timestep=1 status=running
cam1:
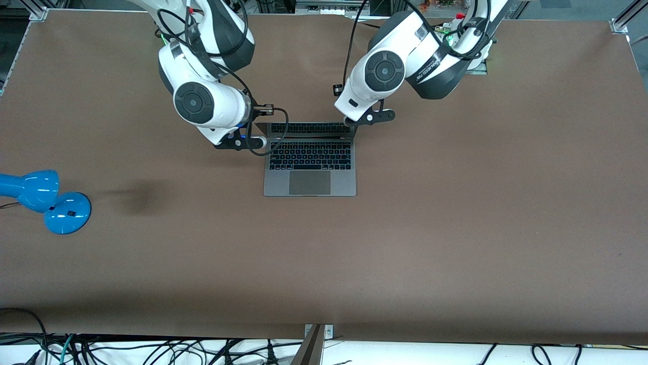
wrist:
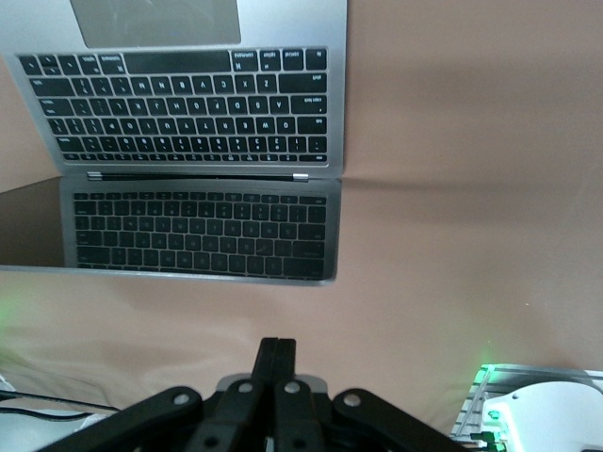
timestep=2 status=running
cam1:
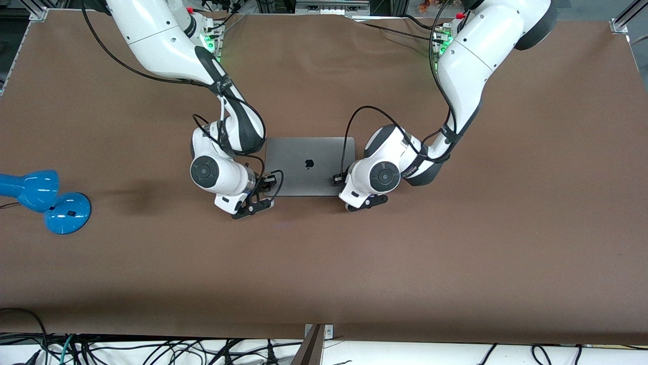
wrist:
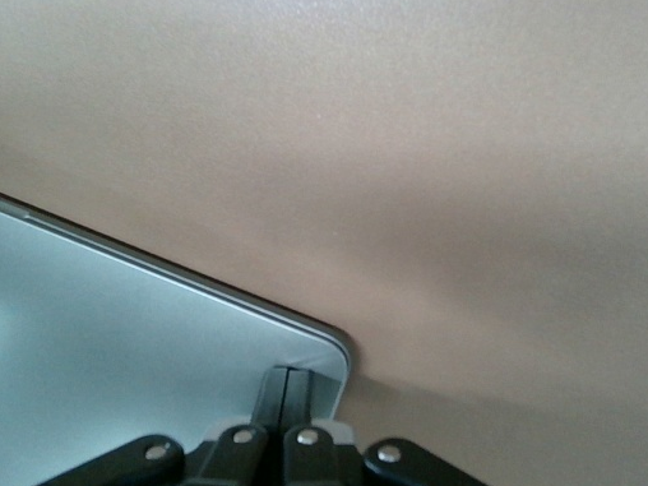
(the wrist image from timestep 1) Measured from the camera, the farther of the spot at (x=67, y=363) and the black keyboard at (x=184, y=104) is the spot at (x=67, y=363).
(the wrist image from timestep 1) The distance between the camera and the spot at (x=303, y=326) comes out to 50 cm.
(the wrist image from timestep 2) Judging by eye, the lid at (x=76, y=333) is 18 cm from the camera.
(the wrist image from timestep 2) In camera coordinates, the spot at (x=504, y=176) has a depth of 14 cm.
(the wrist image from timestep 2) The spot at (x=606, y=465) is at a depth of 16 cm.
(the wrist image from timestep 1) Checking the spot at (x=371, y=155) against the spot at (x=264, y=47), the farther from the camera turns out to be the spot at (x=371, y=155).
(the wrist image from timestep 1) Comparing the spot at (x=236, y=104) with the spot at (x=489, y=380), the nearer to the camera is the spot at (x=236, y=104).
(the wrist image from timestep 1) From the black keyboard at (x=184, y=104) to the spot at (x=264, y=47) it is 9 cm.
